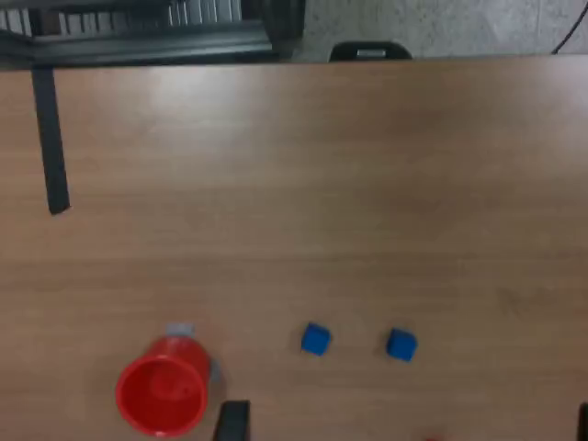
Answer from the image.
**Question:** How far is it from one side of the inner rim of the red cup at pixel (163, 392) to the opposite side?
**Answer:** around 9 centimetres

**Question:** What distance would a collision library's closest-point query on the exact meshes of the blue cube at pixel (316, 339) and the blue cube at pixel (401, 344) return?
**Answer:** around 7 centimetres

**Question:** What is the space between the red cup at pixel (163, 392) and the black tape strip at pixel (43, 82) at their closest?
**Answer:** around 17 centimetres

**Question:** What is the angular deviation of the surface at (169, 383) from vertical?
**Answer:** around 89°

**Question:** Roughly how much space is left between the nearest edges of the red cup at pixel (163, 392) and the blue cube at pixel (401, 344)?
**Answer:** around 20 centimetres

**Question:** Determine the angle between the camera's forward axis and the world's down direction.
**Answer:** around 11°

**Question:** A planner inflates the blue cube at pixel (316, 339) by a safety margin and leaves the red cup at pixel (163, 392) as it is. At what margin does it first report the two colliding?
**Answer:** around 10 centimetres

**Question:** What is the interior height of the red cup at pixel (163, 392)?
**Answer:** around 7 centimetres

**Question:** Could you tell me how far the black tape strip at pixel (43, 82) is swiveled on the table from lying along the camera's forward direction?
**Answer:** around 4°

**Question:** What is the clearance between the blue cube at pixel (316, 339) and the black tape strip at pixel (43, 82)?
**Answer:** around 30 centimetres

